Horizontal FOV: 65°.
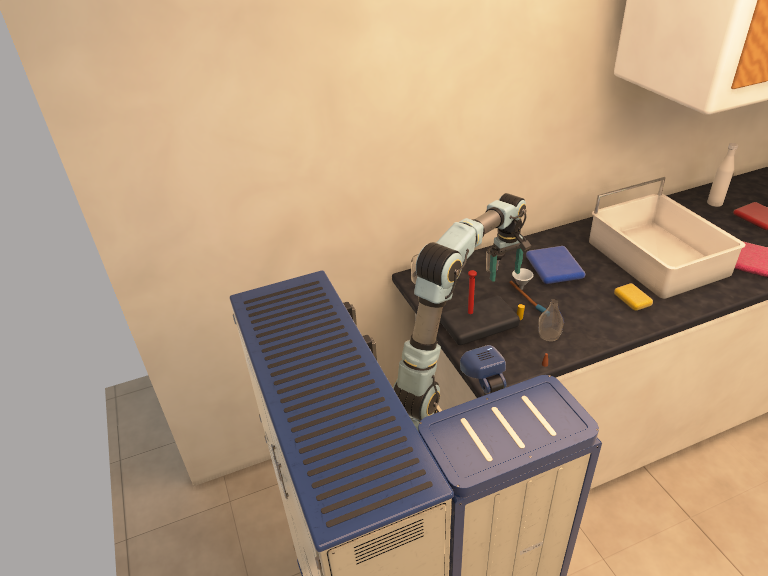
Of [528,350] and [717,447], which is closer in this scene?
[528,350]

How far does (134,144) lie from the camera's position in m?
1.877

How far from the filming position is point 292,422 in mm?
1226

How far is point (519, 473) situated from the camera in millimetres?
1130

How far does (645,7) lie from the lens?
2.072 metres

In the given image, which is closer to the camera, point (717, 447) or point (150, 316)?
point (150, 316)

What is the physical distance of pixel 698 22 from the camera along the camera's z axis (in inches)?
74.64

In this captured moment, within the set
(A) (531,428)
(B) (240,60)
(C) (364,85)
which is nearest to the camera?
(A) (531,428)

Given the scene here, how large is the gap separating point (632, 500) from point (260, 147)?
7.052ft

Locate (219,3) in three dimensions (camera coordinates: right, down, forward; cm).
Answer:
(-47.4, -82.0, 175.1)

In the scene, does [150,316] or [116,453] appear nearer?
[150,316]

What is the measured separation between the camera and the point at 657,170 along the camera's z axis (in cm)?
285.4

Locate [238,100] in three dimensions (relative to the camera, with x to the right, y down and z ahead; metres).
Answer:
(-0.461, -0.594, 1.925)

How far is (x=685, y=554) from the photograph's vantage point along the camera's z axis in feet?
8.070

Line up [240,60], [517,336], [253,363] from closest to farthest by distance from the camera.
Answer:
[253,363] → [240,60] → [517,336]

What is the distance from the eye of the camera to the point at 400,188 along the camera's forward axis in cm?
235.0

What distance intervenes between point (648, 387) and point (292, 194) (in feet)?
5.136

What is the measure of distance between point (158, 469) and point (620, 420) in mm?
2116

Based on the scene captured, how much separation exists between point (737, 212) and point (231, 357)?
234.1cm

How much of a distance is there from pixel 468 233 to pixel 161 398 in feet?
5.067

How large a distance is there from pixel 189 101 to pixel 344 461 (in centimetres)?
127.0

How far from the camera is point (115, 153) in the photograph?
6.136 ft

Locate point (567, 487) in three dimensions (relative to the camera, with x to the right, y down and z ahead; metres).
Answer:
(0.376, 0.409, 1.245)
